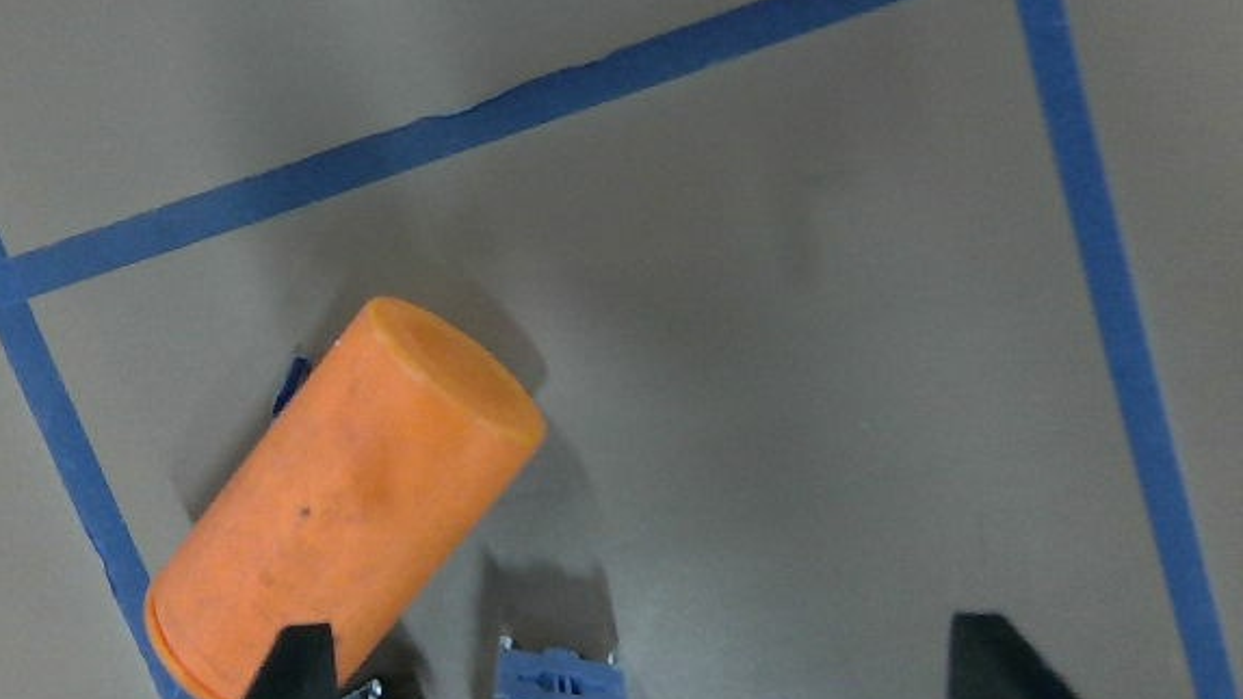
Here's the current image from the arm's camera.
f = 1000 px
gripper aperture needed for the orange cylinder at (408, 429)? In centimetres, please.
4.1

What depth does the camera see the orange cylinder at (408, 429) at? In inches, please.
7.0

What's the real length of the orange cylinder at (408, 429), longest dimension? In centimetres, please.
8.5

